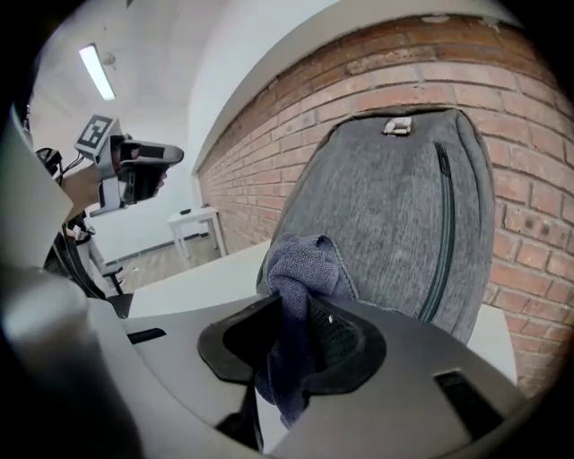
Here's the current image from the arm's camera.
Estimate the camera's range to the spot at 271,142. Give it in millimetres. I'd estimate 526 mm.
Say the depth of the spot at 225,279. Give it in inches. Approximately 13.8 in.
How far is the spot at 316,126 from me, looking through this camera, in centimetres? Its depth is about 36.1 cm.
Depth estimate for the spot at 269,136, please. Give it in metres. Roughly 0.524 m.
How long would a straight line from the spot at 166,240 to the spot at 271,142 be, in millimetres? I get 3359 mm.
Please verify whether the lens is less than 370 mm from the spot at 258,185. no
